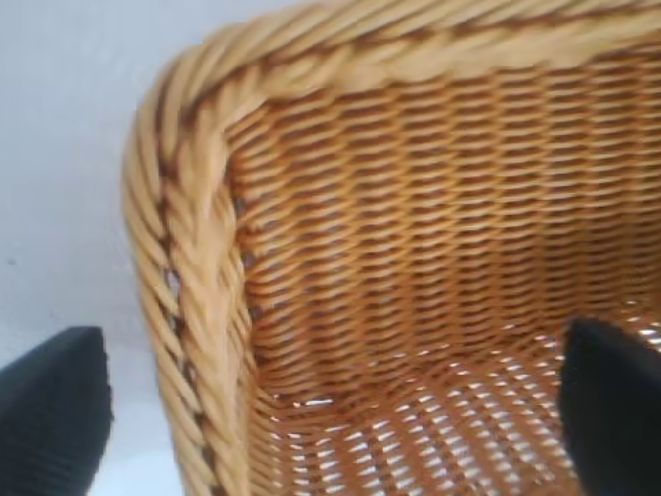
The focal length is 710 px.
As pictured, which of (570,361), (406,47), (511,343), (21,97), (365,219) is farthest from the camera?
(511,343)

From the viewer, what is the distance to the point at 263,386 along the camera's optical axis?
26.8 cm

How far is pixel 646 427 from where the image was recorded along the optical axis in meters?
0.096

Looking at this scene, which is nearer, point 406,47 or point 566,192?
point 406,47

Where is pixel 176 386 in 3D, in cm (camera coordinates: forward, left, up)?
(17.0, 3.6, -3.3)

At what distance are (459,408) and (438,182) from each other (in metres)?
0.091

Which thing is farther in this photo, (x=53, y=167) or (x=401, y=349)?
(x=401, y=349)

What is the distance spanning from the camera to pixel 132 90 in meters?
0.225

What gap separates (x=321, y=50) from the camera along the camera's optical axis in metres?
0.150

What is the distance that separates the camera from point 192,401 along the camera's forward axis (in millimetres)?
172

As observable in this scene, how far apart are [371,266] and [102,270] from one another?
0.094m

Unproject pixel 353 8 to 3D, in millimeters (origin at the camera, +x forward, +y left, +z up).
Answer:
(151, -5, 51)

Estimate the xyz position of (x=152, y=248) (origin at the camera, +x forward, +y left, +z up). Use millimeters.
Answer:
(156, 39, 0)

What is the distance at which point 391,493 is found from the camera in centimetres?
25.4

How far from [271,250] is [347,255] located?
0.095 feet

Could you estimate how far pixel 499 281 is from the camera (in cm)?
28.7

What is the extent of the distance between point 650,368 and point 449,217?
0.548 feet

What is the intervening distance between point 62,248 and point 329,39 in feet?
0.430

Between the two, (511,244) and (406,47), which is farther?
(511,244)

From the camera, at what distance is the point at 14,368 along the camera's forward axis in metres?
0.103

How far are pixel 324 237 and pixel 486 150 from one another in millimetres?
67

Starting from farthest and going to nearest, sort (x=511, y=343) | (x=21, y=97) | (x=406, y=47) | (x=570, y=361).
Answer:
(x=511, y=343)
(x=21, y=97)
(x=406, y=47)
(x=570, y=361)

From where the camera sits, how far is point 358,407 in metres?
0.282
